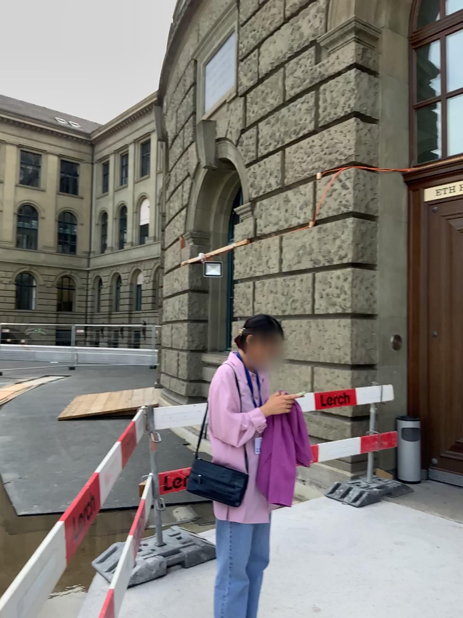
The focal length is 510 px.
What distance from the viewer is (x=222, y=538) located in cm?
237

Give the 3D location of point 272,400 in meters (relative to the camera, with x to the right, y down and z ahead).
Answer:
(0.19, 0.43, 2.39)

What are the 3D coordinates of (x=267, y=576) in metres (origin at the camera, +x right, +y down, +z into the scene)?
(0.22, 1.66, 3.16)

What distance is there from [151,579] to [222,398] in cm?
157

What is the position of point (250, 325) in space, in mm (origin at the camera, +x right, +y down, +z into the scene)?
(86, 87, 2408)

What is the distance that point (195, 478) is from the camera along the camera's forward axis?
7.59 ft

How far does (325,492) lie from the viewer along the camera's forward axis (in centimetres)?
475

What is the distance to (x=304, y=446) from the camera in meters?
2.53

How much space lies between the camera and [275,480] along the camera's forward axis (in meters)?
2.35

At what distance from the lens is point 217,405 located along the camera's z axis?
7.68 ft

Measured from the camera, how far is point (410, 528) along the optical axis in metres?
3.97

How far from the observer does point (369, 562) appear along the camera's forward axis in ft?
11.1

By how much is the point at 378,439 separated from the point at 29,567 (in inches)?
157

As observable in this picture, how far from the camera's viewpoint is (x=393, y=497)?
4.64 metres
